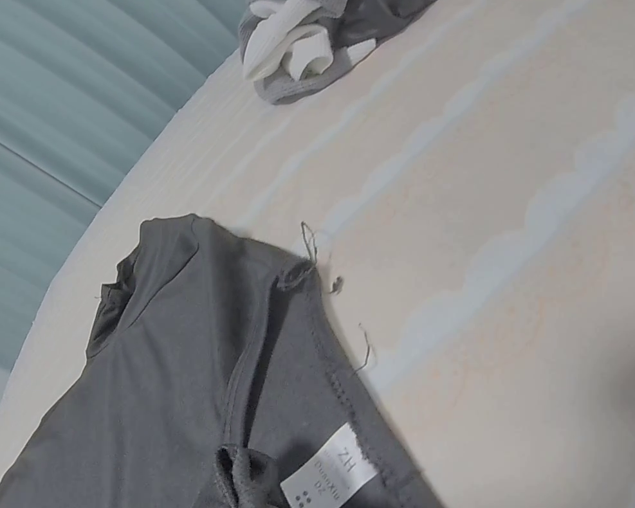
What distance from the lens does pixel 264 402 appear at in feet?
0.40

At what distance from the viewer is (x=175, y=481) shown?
0.12 m

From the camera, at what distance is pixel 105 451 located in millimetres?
161

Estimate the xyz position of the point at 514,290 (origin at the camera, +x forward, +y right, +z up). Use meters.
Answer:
(0.099, 0.061, -0.008)

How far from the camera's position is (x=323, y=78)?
0.28 m

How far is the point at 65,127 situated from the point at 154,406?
5.188 feet

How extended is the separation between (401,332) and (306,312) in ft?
0.14

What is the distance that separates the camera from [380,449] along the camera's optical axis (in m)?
0.09

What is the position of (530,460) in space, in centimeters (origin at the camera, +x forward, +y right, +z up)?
(6.7, 5.6, -4.6)

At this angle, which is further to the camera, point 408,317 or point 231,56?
point 231,56

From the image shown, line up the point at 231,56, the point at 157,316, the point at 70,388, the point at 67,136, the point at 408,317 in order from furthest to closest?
the point at 67,136
the point at 231,56
the point at 70,388
the point at 157,316
the point at 408,317

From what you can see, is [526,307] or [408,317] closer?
[526,307]

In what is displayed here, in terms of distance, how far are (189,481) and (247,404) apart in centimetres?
4.6

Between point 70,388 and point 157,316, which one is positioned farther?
point 70,388

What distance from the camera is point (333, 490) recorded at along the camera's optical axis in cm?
8.5

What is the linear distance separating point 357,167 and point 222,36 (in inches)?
57.08

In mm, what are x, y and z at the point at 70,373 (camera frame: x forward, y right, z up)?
(305, -291, -132)

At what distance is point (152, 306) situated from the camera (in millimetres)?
232

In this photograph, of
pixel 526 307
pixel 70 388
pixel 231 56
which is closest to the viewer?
pixel 526 307

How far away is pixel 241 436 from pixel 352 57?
293 millimetres

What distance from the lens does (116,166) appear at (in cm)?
137.1

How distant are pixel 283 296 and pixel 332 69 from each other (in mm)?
220

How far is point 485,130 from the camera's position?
14.6cm
